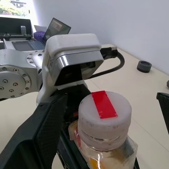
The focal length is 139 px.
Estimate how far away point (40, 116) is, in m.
0.07
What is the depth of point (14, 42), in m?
0.97
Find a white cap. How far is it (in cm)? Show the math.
Location: (119, 108)
Endpoints: (78, 119), (130, 121)
Apparent size = sqrt((130 - 78)^2 + (121 - 119)^2) = 52 px
Physical size ≈ 3.5 cm
Depth = focal length * physical size / apparent size = 139 * 3.5 / 52 = 9.4 cm
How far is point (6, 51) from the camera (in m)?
0.20
